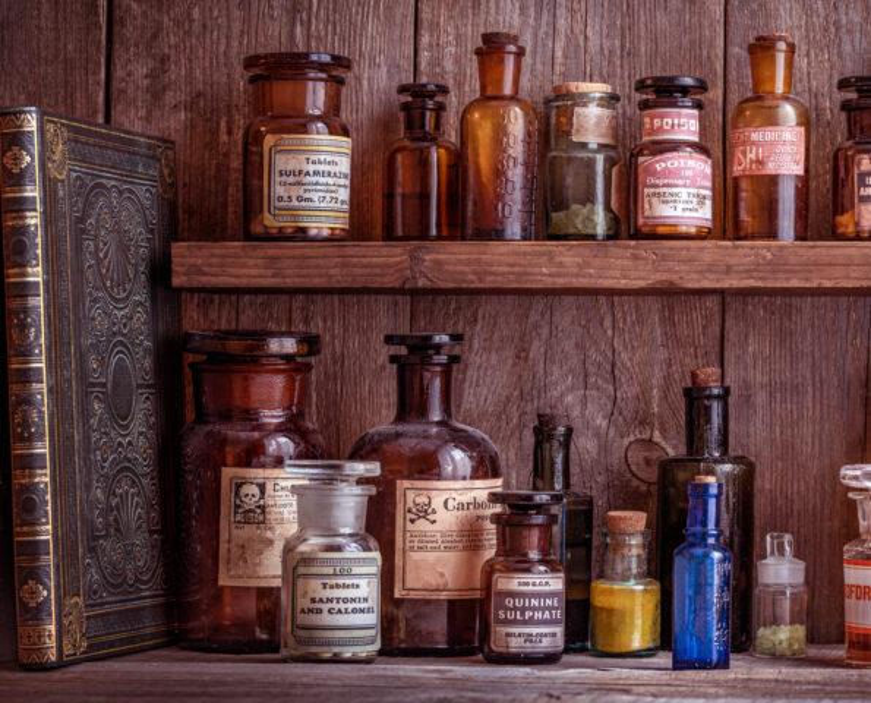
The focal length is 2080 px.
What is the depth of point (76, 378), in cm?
125.4
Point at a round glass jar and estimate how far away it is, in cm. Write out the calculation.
Location: (240, 484)
Opposite edges: (223, 651), (258, 334)
Apparent size = sqrt((258 - 223)^2 + (651 - 334)^2) = 319 px
Physical size ≈ 19.5 cm
Depth = focal length * physical size / apparent size = 2080 * 19.5 / 319 = 127.1 cm
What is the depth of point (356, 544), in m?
1.22
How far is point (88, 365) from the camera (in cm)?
126.5
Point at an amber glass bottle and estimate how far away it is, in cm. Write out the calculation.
Location: (431, 507)
Opposite edges: (425, 334), (434, 653)
Apparent size = sqrt((434 - 425)^2 + (653 - 334)^2) = 319 px
Physical size ≈ 19.4 cm
Depth = focal length * physical size / apparent size = 2080 * 19.4 / 319 = 126.5 cm
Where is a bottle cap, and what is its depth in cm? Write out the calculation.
Location: (780, 563)
Opposite edges: (775, 532), (785, 585)
Apparent size = sqrt((785 - 775)^2 + (585 - 532)^2) = 54 px
Physical size ≈ 3.3 cm
Depth = focal length * physical size / apparent size = 2080 * 3.3 / 54 = 127.1 cm
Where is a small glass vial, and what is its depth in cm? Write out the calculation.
Location: (331, 567)
Opposite edges: (330, 661), (333, 462)
Apparent size = sqrt((333 - 330)^2 + (661 - 462)^2) = 199 px
Physical size ≈ 11.6 cm
Depth = focal length * physical size / apparent size = 2080 * 11.6 / 199 = 121.2 cm
